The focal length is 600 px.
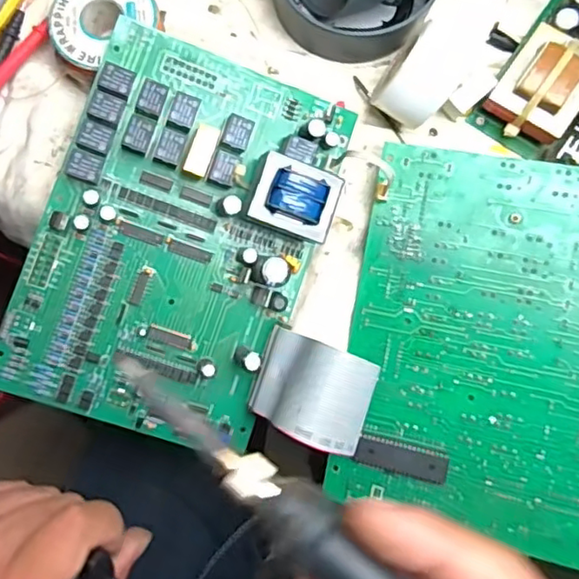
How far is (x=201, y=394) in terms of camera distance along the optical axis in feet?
1.209

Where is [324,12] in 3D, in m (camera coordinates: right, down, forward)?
(0.022, -0.177, 0.371)

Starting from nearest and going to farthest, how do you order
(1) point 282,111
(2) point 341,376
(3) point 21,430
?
(2) point 341,376 → (1) point 282,111 → (3) point 21,430

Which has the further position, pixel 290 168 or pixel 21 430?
pixel 21 430

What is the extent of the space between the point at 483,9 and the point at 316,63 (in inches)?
4.56

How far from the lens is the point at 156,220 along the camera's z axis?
35.2cm

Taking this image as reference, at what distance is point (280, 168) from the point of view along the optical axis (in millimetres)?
338

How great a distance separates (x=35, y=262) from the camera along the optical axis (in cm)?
33.4

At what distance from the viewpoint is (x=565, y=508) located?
0.364 metres

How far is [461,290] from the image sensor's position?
1.200 ft

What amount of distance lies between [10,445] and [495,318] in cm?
93.3

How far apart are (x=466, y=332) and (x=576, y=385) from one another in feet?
0.208

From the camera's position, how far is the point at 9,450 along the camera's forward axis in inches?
40.71

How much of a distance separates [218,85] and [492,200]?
0.578ft

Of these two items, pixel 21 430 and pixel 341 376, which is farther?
pixel 21 430

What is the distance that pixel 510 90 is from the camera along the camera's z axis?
1.217 ft

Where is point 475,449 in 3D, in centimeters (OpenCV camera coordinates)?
(10.4, 8.9, 36.9)

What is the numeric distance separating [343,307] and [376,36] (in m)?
0.173

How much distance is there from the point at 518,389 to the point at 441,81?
18.2cm

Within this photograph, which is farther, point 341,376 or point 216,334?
point 216,334

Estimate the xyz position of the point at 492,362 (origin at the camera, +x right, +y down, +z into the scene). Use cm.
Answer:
(11.4, 3.9, 36.6)

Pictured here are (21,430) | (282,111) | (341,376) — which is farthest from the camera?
(21,430)

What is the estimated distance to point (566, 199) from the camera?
14.00 inches
